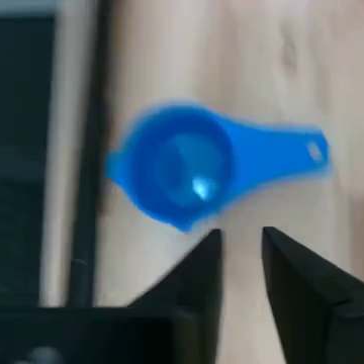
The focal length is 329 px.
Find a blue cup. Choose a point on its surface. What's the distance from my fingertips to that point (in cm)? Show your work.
Where the fingertips would meet: pixel (241, 242), depth ≈ 11.0 cm
Blue cup: pixel (178, 174), depth ≈ 25.1 cm
Forward = object depth - fingertip depth = 25.1 - 11.0 = 14.1 cm
Right of the fingertips ≈ -3.5 cm
Down from the fingertips ≈ -2.8 cm
Total distance = √(forward² + right² + down²) = √(14.1² + (-3.5)² + (-2.8)²) = 14.8 cm
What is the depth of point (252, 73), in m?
0.263
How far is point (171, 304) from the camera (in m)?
0.059
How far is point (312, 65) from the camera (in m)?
0.259
